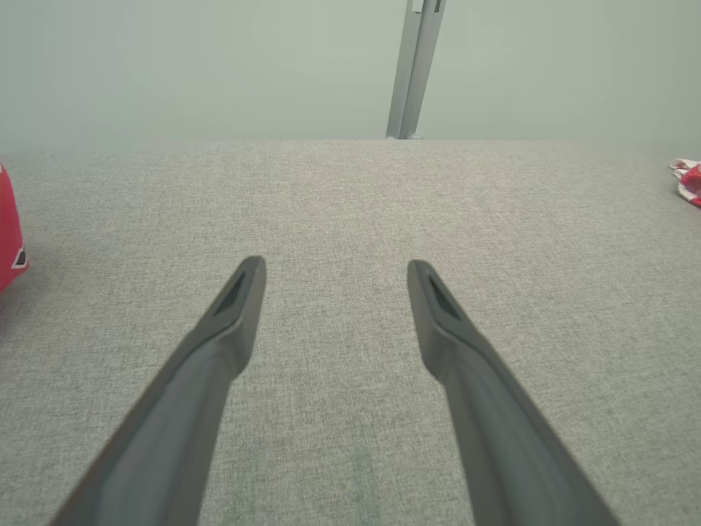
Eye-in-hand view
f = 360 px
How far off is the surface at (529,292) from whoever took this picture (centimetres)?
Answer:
23.9
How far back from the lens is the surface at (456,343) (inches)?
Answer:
3.3
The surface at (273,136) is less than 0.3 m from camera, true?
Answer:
No
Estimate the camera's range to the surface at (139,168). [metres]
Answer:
0.285
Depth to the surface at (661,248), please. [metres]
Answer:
0.295
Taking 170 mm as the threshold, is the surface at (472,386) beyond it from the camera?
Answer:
No
